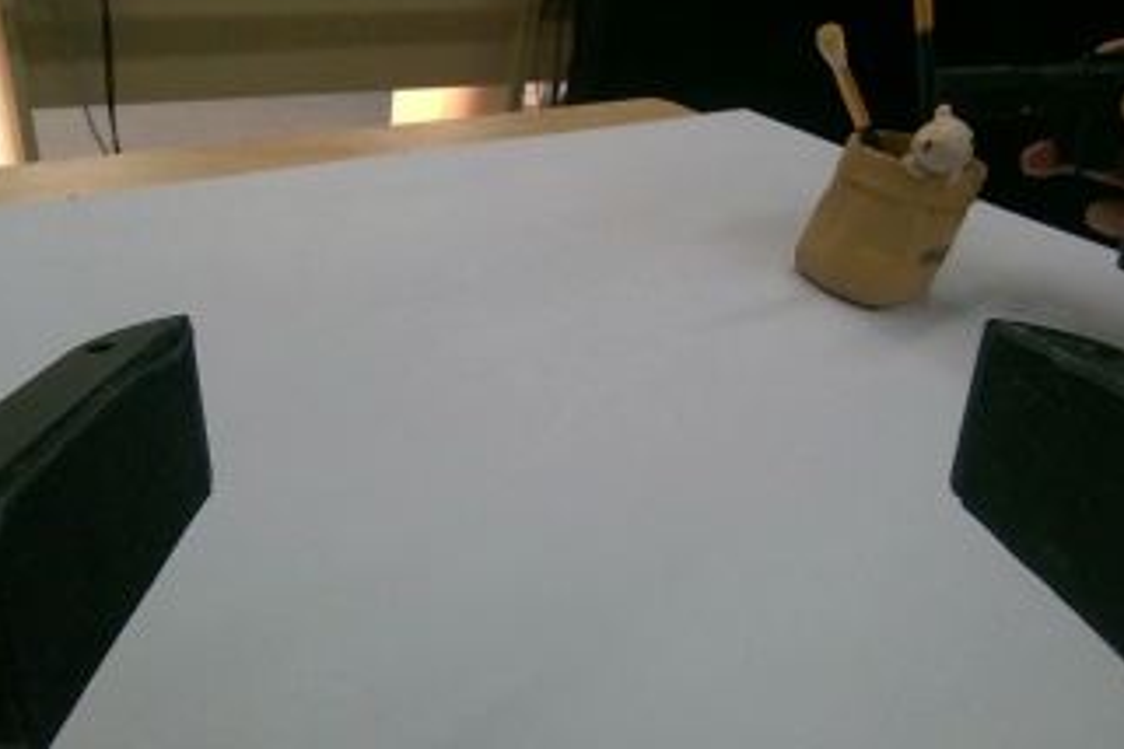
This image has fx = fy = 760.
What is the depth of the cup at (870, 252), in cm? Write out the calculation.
True size ≈ 7.2 cm
Endpoints: (847, 299), (911, 171)
Apparent size = √((911 - 847)² + (299 - 171)²) = 143 px
Distance from the camera = focal length × true size / apparent size = 760 × 7.2 / 143 = 38.3 cm
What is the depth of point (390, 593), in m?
0.21
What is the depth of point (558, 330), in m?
0.34
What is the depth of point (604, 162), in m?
0.54
